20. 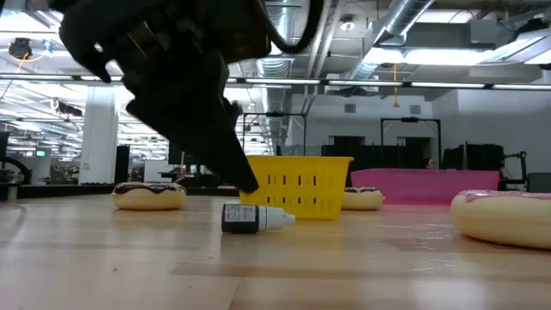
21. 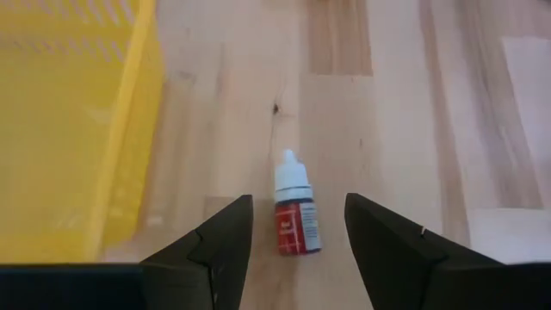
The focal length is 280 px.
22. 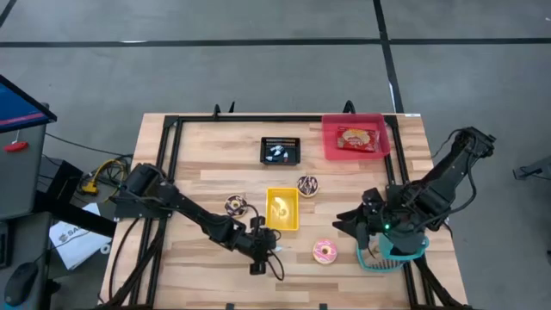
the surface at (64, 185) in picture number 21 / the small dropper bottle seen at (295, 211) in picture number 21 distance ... 11 cm
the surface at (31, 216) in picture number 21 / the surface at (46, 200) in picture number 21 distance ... 1 cm
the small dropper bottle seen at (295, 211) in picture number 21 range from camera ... 12 cm
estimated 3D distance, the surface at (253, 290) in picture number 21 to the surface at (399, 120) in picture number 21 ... 12 cm
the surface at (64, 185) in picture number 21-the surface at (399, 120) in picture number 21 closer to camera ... the surface at (64, 185) in picture number 21
